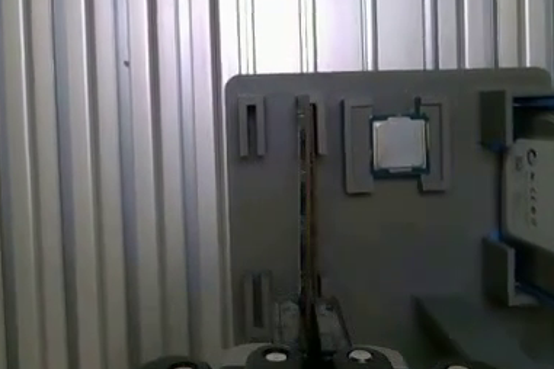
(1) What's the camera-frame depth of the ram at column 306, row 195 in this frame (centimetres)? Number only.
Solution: 35.5
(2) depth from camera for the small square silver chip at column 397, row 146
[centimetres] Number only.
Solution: 34.8
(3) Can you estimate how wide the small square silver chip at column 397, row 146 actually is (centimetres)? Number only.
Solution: 3.4
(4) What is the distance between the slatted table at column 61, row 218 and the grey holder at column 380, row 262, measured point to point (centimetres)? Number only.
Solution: 20.4
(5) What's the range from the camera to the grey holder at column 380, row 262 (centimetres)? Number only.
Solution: 36.3
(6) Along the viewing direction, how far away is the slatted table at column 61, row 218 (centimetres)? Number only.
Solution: 36.6
